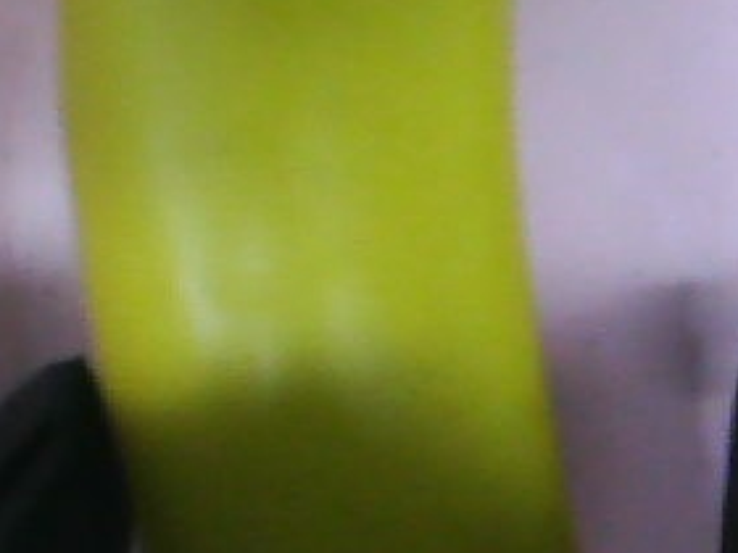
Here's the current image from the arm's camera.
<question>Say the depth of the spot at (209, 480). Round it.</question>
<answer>11 cm</answer>
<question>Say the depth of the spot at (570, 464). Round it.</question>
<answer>14 cm</answer>
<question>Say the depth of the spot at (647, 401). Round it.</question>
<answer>14 cm</answer>
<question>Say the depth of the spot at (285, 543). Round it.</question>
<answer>11 cm</answer>
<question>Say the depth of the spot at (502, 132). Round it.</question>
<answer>11 cm</answer>
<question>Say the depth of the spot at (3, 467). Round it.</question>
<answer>10 cm</answer>
